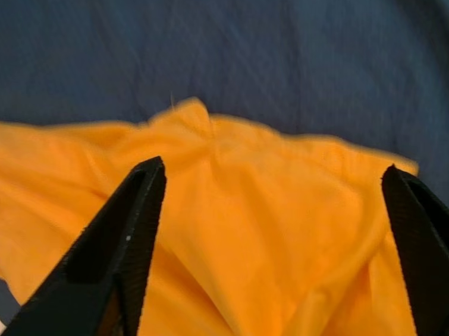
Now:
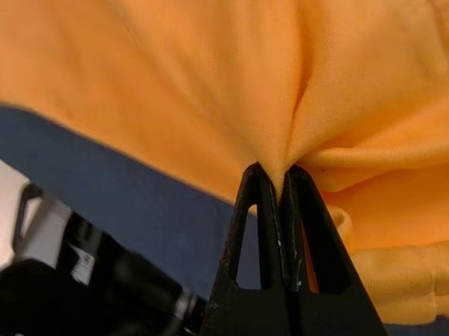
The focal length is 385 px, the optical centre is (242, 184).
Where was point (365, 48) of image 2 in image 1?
[239, 279]
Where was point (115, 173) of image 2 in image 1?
out of view
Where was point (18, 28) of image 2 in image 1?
[44, 255]
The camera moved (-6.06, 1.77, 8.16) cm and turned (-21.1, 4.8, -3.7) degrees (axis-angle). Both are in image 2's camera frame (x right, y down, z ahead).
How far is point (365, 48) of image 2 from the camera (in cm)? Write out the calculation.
In image 1: (239, 279)
Lens distortion: small
Corrected for the turn = (239, 279) rotated by (21.1, -4.8, 3.7) degrees = (205, 134)
Parallax in x = 205 − 365 = -160 px
Pixels from centre = 205 − 242 = -37 px
Depth = (focal length × move right − pixels from centre × move ahead) / parallax = (385 × (-6.06) − (-37) × 8.16) / (-160) = (-2333.1 − (-301.92)) / (-160) = -2031.18 / (-160) = 12.7 cm
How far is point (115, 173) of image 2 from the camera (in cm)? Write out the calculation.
In image 1: out of view, so can't triangulate
Estimated depth ≈ 22.9 cm
